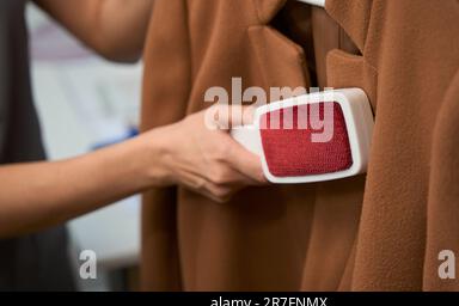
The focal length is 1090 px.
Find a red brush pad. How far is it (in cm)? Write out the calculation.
Position in the image: (300, 144)
Edge pixels: (262, 140), (349, 146)
Size in the image = √((349 - 262)² + (146 - 140)²) = 87 px
Real size ≈ 10.6 cm
Depth = focal length × real size / size in the image = 1090 × 10.6 / 87 = 132.8 cm
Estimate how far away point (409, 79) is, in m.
1.209
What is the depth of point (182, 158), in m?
1.444
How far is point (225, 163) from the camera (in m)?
1.402
